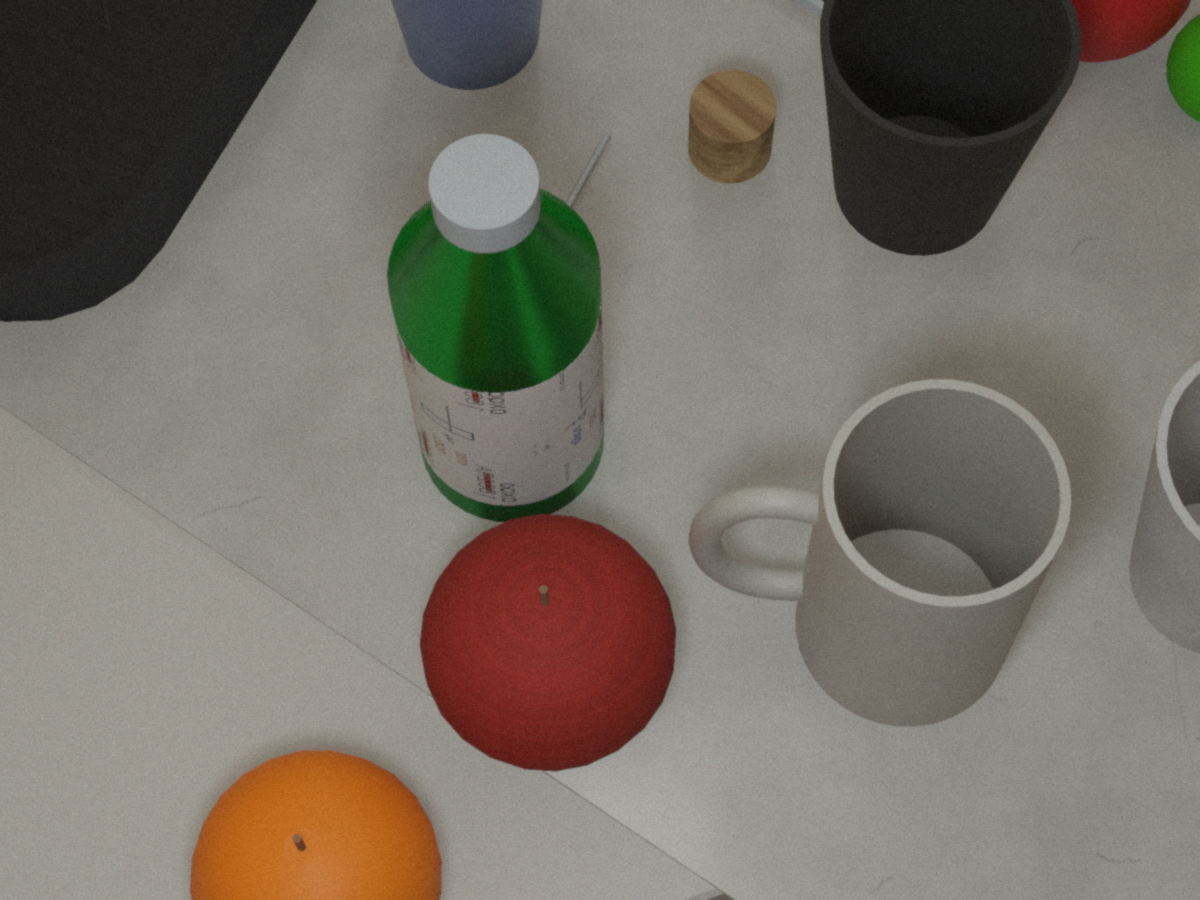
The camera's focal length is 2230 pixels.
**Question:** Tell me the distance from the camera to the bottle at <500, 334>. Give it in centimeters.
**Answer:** The bottle at <500, 334> sits about 63.3 centimetres away.

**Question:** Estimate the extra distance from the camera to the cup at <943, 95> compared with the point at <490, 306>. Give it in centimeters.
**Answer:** 16.7 centimetres behind.

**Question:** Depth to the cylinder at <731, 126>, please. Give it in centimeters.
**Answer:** About 77.7 centimetres from the camera.

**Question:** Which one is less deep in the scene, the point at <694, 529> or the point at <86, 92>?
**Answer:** It looks like the point at <694, 529> is nearer.

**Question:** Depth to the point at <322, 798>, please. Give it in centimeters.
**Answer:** I'd estimate 64.2 centimetres.

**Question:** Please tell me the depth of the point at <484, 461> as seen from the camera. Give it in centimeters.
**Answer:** The camera is 70.1 centimetres from the point at <484, 461>.

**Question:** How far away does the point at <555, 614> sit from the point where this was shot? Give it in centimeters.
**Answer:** 65.5 centimetres, roughly.

